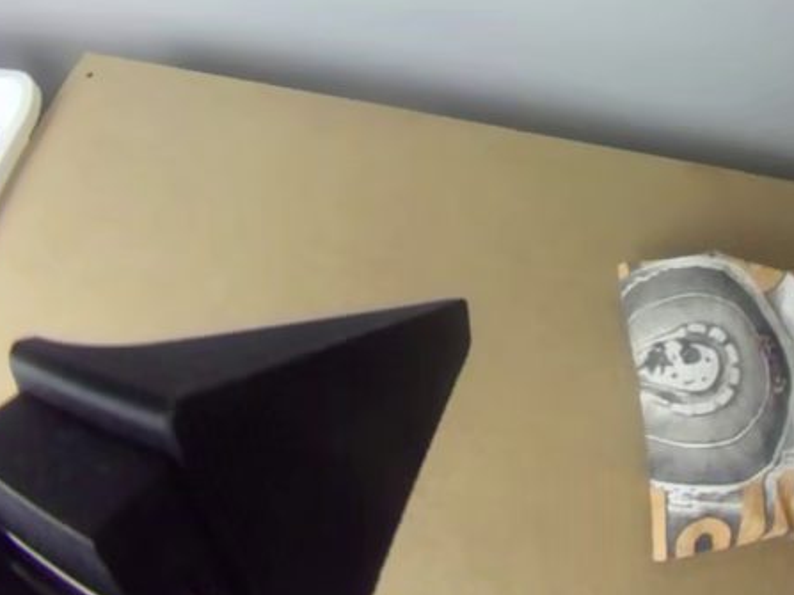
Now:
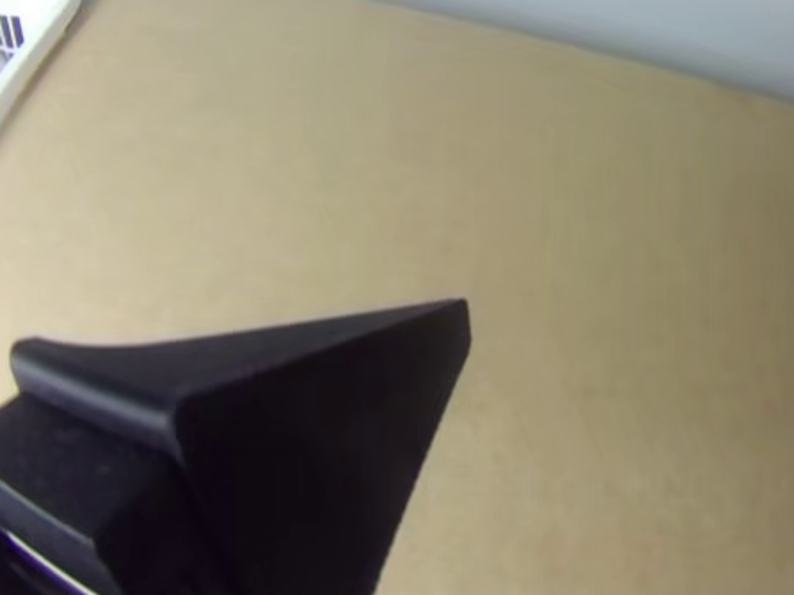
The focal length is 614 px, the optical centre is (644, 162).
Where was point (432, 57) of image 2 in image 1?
[394, 153]
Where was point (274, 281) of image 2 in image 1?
hidden
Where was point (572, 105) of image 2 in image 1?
[539, 199]
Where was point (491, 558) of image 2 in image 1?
out of view
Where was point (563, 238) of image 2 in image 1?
[526, 355]
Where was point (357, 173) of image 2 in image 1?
[320, 294]
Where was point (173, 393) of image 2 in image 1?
on the gripper
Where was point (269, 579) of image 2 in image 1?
on the gripper
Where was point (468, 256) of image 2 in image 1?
hidden
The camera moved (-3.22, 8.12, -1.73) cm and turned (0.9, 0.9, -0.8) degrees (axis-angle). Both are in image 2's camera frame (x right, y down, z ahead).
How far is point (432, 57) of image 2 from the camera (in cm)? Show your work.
Match in image 1: (394, 153)
Lens distortion: too large to triangulate
Estimated depth ~ 46.2 cm
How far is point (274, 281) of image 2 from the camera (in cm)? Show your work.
Match in image 1: hidden, so can't triangulate
Estimated depth ~ 28.9 cm
